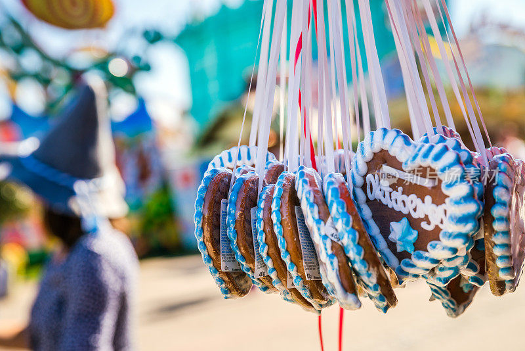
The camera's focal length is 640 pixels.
The straight-line distance between the surface at (439, 154) and the paper price tag at (307, 248) is 10.9cm.
In this image, the depth of the paper price tag at (307, 248) is roughly 44.0cm.
The depth of the surface at (378, 292) is 41.0cm.
The heart-shaped cookie at (413, 203) has a depth from the camera of 41.8cm.
The estimated depth of the brown gingerbread cookie at (325, 239) from the camera is 41.3cm.
The heart-shaped cookie at (413, 203) and the surface at (411, 269) are 4.3cm apart.
